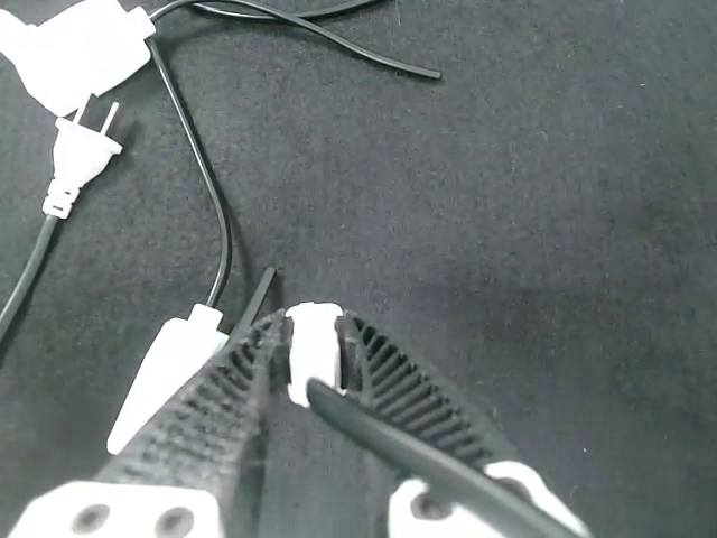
what depth is the small white plug at (313,349) at
Report lengths in m. Leave out the unit.
Answer: 0.121
How far away does the loose plug at (83,152) sit from the point where this was shot? Report lengths in m. Leave out the unit.
Answer: 0.210
Depth to the point at (477,166), please. Report lengths in m. Leave out the unit.
Answer: 0.212
